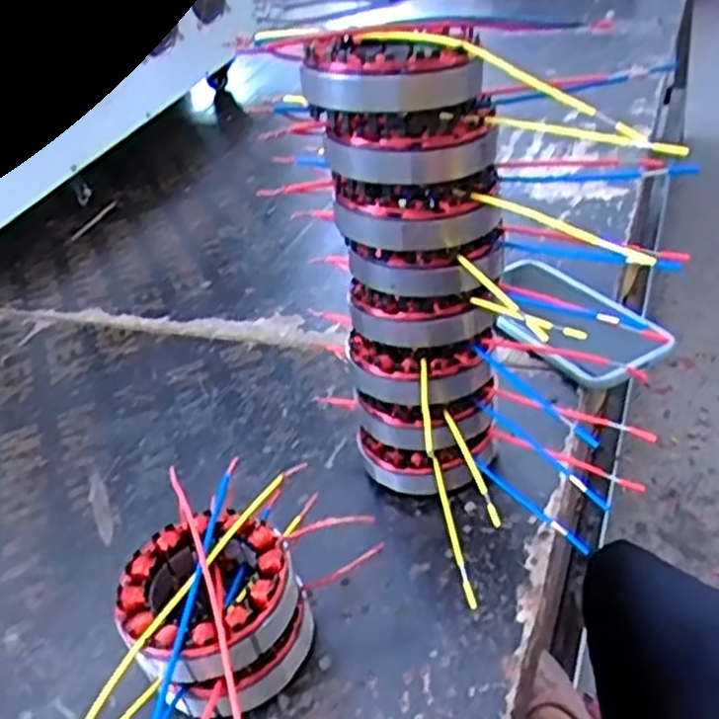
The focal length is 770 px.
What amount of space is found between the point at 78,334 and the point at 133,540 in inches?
11.14

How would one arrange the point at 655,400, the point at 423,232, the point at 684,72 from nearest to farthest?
the point at 423,232 < the point at 655,400 < the point at 684,72

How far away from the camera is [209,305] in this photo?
0.720 metres

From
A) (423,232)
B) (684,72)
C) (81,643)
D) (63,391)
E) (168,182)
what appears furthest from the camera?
(684,72)

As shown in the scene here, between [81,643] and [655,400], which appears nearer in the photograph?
[81,643]

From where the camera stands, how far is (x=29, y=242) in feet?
2.968

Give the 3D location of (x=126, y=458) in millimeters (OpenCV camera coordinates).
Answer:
(-170, 72, 562)

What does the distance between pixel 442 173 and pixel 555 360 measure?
0.223 meters

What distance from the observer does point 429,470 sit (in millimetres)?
461

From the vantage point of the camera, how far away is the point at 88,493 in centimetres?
53.6

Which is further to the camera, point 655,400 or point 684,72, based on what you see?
point 684,72

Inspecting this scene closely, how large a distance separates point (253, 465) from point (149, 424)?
4.25 inches

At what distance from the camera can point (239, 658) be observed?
35.3 centimetres

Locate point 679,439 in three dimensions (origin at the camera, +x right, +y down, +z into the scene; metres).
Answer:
(0.491, 0.122, 1.180)

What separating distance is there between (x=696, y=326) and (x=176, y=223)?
94.2 centimetres

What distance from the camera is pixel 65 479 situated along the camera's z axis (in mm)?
552

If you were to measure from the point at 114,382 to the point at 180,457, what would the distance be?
12.6 centimetres

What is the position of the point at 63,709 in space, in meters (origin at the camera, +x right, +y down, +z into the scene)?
(-0.155, 0.183, 0.403)

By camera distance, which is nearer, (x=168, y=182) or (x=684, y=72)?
(x=168, y=182)

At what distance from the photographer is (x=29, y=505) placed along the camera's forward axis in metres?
0.535

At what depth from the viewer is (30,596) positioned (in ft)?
1.544

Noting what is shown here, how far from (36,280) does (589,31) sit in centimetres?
98.2

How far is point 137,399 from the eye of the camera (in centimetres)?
61.6
